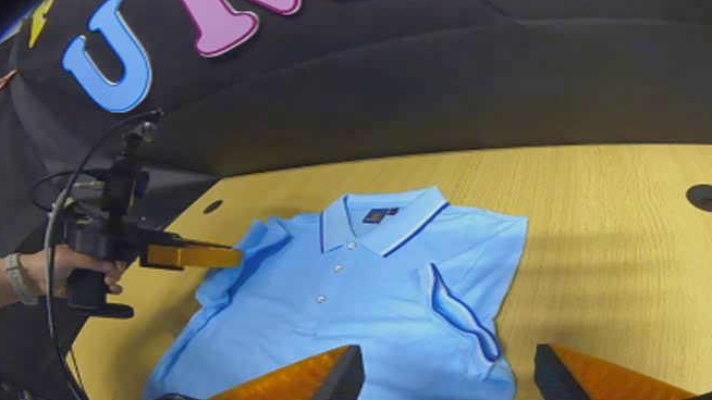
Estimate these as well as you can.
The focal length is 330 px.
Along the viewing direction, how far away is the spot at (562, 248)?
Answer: 27.2 cm
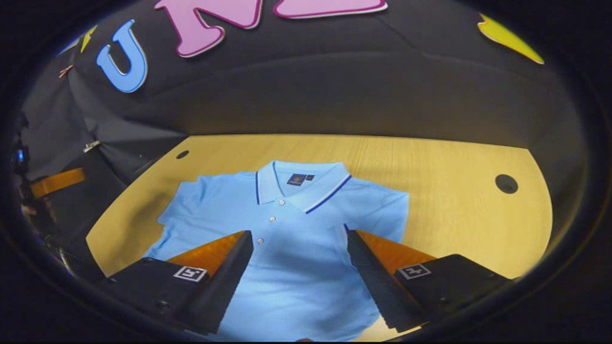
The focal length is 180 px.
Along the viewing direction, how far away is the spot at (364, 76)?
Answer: 24.4 cm
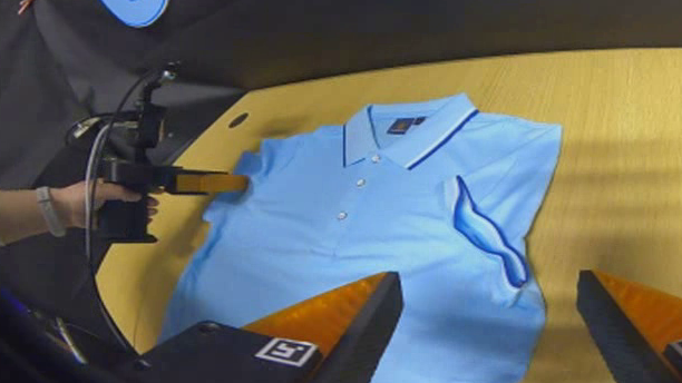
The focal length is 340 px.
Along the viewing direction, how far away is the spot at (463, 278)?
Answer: 23.8 cm
